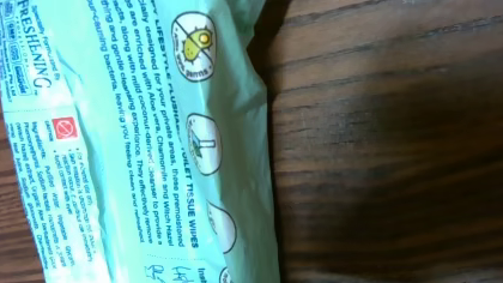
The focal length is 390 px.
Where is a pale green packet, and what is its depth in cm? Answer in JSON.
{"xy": [134, 91], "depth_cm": 8.5}
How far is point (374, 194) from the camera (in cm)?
10.1
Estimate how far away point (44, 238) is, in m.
0.104
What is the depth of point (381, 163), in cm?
9.8
